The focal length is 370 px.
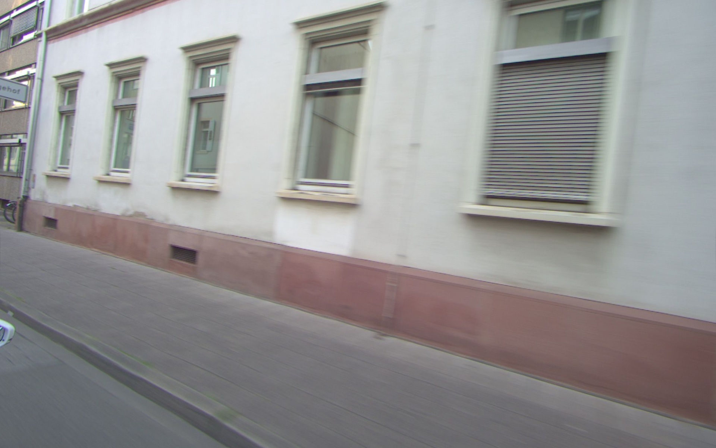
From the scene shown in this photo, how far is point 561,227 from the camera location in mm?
3934

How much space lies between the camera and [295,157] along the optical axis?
5.95 m

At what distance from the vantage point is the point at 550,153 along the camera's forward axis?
409cm

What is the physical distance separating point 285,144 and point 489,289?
377 cm

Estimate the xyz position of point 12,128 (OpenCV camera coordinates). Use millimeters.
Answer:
(-16558, -4827, 17526)

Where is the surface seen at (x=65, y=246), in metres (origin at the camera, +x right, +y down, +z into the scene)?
(-7.26, 0.30, 9.08)

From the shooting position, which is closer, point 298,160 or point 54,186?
point 298,160

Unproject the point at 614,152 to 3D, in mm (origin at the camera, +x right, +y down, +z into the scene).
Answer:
(2576, -788, 3718)

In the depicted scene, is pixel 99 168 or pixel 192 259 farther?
pixel 99 168

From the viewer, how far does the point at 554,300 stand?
387 cm

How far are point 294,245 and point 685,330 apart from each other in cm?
470

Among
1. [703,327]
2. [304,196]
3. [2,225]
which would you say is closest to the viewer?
[703,327]

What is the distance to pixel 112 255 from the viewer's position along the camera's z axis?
8.35 metres

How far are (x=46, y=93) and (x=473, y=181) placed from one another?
12.7 m

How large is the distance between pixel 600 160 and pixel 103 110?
10.4 m

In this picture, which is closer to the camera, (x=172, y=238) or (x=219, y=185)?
(x=219, y=185)

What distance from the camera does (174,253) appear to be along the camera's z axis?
24.0ft

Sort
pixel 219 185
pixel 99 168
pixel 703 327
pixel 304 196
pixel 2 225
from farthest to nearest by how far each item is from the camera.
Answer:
1. pixel 2 225
2. pixel 99 168
3. pixel 219 185
4. pixel 304 196
5. pixel 703 327

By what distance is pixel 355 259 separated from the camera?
5.14 metres

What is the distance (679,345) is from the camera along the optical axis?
11.0 feet

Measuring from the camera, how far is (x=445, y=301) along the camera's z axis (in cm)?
442

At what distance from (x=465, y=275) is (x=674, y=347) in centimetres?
198

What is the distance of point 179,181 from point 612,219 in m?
7.28
